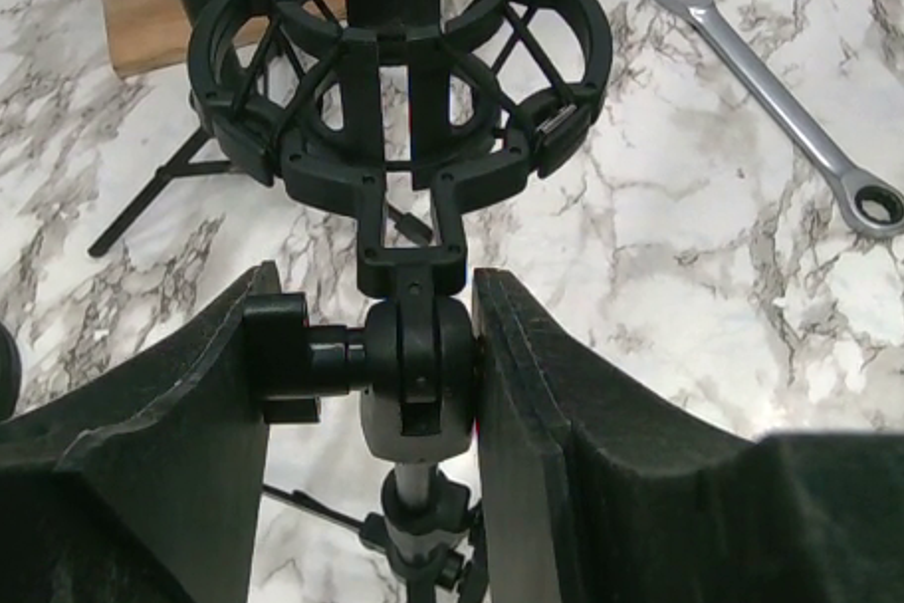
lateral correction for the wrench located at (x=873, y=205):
right
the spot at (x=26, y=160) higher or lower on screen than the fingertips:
higher
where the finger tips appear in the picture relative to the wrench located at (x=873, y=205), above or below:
below
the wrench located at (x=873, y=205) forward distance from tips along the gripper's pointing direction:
7.6 inches
